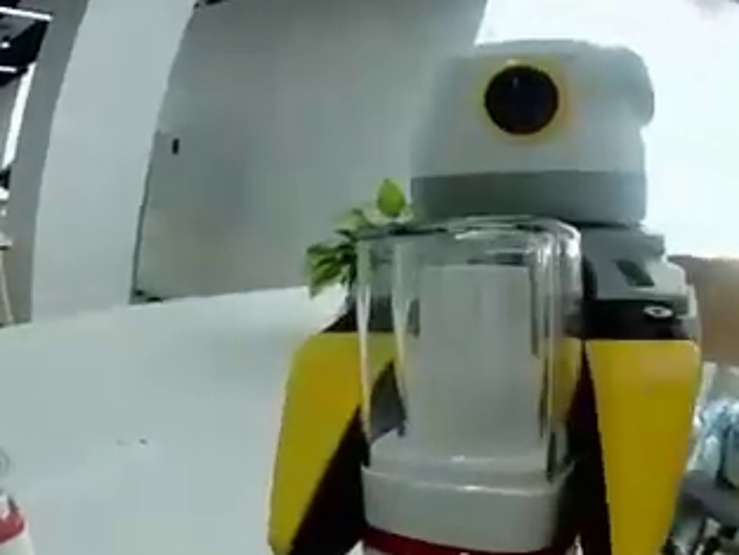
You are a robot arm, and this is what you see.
- What is the distance between the camera and the white bench at (159,438) in m? Answer in a sentence.
- The white bench at (159,438) lies at roughly 0.61 m from the camera.
- From the camera, how far is the point at (154,168) in m? Answer in a sentence.
- From the viewpoint of this photo, the point at (154,168) is 3.48 m away.
- Which one is closer up, the point at (157,376) or the point at (293,206)? Answer in a sentence.
- Measured from the camera, the closer of the point at (157,376) and the point at (293,206) is the point at (157,376).
- I want to know how far the point at (192,131) is from the camera. (Unit: m) Answer in a sentence.
- The point at (192,131) lies at roughly 3.31 m from the camera.
- How far is the point at (171,251) from me, looking through this camera in m? Answer in a sentence.
- The point at (171,251) has a depth from the camera of 3.40 m.
- How far does the point at (230,246) lie from the point of view of this shot in m? Answer in a sentence.
- From the viewpoint of this photo, the point at (230,246) is 3.14 m away.
- How far off is the point at (116,230) from whoever took this picture in m? Answer in a sentence.
- By my estimate, the point at (116,230) is 2.67 m from the camera.
- If I drew a straight line from the point at (116,230) to the white bench at (159,438), how long would it be in m? Answer in a sentence.
- The vector from the point at (116,230) to the white bench at (159,438) has a length of 2.45 m.
